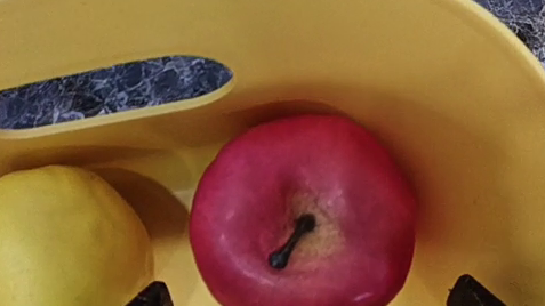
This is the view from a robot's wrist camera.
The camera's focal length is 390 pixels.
Rotate this picture by 180°. Which side is the yellow lemon on relative to the red apple, right or left? right
In a mirrored, selfie-style preview of this shot, which way from the red apple is the yellow lemon: right or left? right
